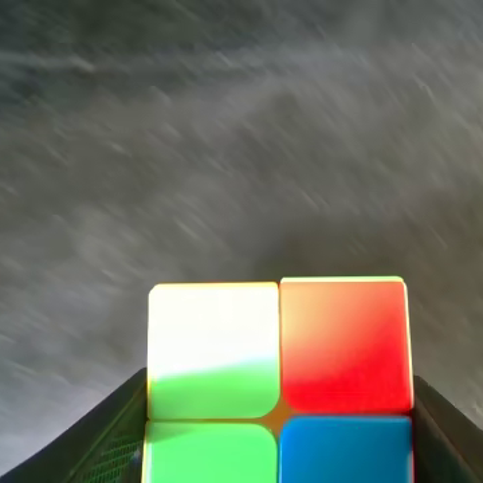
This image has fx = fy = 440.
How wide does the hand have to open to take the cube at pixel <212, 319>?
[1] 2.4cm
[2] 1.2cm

1

